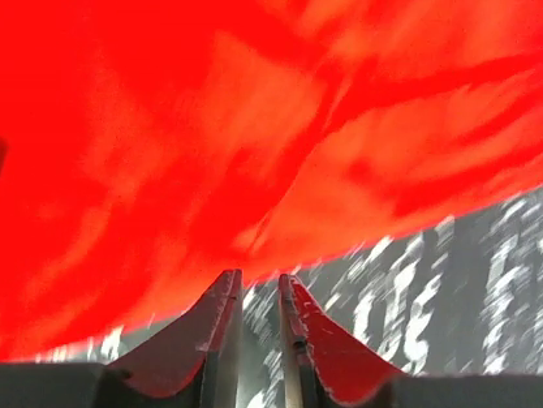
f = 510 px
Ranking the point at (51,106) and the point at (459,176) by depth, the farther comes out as the point at (459,176).
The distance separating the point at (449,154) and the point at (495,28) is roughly ten centimetres.
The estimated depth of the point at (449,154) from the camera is thirty-nine centimetres.
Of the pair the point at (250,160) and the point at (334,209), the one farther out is the point at (334,209).
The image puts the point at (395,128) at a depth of thirty-five centimetres.
